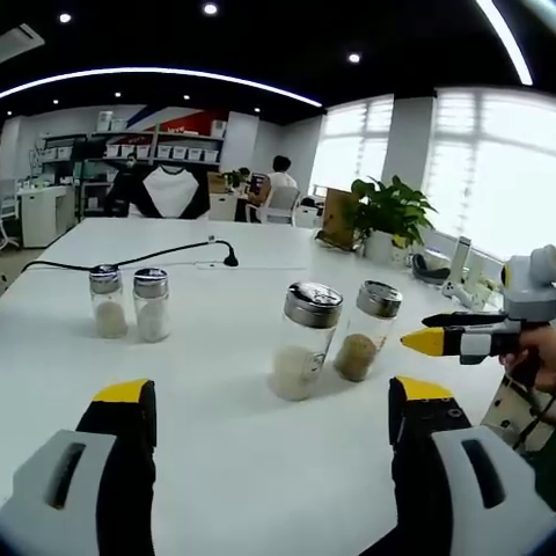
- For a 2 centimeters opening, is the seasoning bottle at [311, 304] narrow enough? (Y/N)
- N
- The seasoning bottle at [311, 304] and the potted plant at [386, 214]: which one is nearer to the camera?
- Going with the seasoning bottle.
